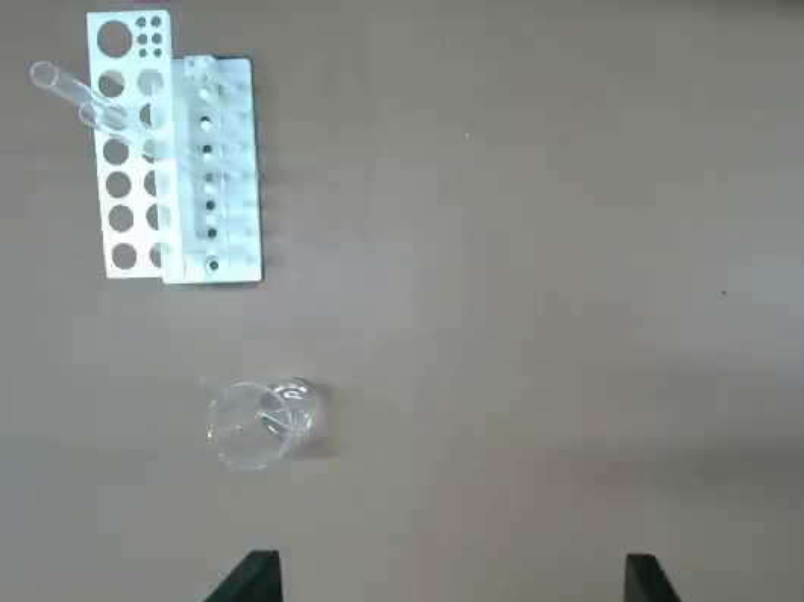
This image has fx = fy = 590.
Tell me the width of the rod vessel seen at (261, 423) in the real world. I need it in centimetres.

about 8.7 cm

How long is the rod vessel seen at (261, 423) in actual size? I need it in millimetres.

about 123 mm

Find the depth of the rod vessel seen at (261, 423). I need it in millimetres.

about 619 mm

